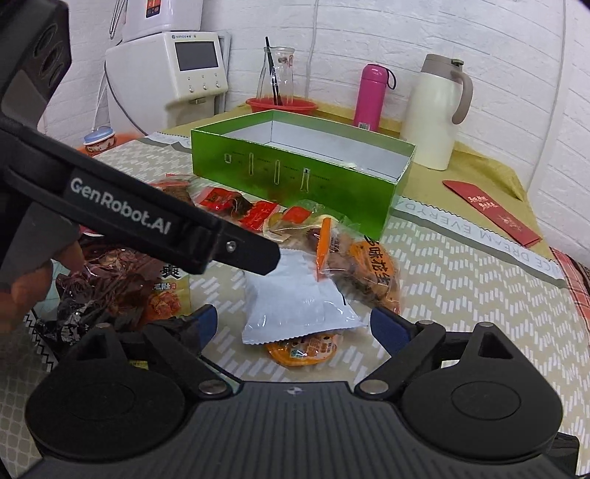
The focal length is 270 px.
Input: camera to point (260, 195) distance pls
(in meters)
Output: 0.337m.
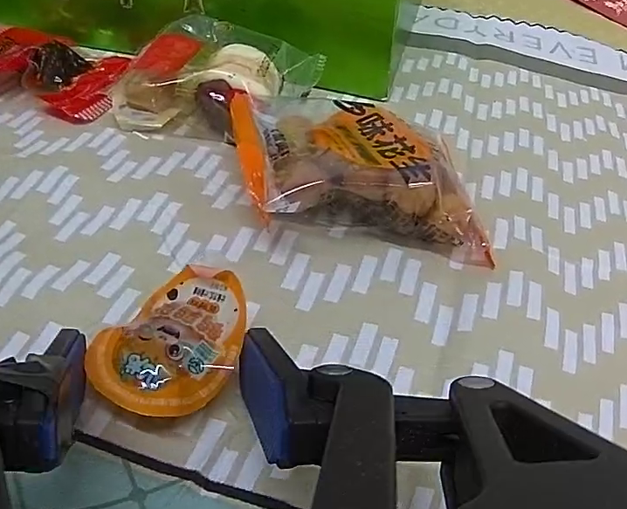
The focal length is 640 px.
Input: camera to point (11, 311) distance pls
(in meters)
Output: 0.176m.
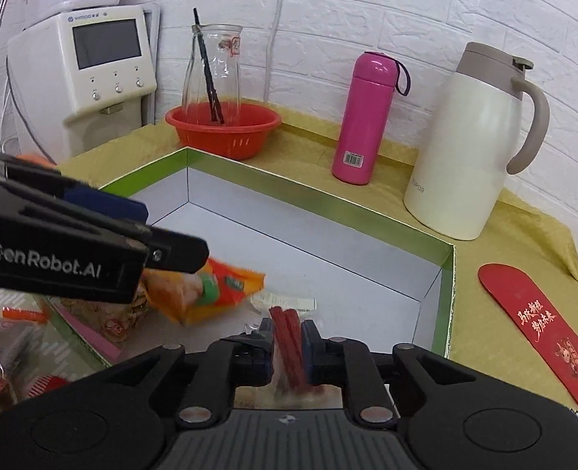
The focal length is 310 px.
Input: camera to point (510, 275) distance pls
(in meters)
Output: 0.320m.
